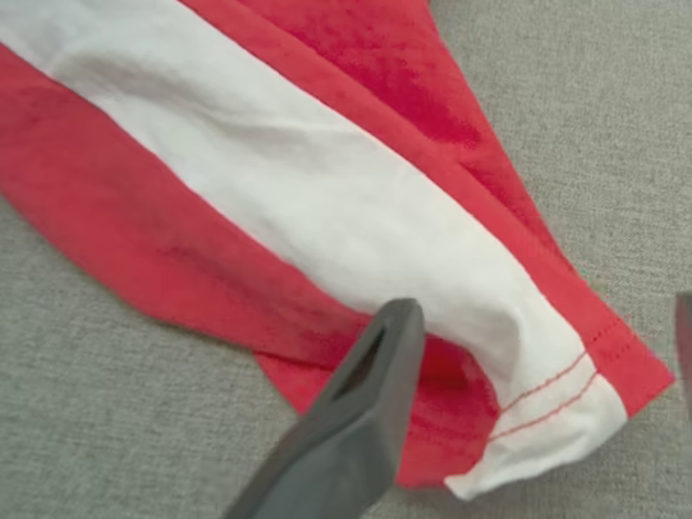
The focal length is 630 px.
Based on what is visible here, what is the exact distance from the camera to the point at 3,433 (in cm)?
17.3

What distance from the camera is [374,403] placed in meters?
0.09

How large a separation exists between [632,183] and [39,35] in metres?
0.18

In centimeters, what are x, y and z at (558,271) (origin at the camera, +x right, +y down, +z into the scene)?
(4.6, 0.3, 13.4)

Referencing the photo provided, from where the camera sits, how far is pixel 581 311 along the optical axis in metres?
0.13

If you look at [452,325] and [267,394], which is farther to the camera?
[267,394]

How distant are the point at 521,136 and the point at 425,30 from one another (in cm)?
5.6

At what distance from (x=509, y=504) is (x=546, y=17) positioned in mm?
217

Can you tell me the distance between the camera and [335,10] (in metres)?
0.19

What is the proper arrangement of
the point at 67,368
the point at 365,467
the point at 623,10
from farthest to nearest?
the point at 623,10
the point at 67,368
the point at 365,467

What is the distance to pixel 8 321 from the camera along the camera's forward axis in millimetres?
191

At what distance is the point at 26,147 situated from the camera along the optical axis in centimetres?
20.2

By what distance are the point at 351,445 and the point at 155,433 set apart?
9.9 cm

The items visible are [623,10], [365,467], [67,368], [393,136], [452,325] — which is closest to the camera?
[365,467]

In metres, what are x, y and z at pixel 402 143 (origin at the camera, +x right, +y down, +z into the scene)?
(0.014, -0.028, 0.155)

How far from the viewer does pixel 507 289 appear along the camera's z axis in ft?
0.41

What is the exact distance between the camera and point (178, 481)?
0.16m

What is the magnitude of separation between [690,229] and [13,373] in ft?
0.64

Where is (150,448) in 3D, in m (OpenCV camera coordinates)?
(-0.045, 0.045, 0.166)

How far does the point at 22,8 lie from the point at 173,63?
2.16 inches

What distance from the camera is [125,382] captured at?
17.7cm

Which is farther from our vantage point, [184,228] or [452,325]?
[184,228]

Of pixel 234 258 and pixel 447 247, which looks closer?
pixel 447 247
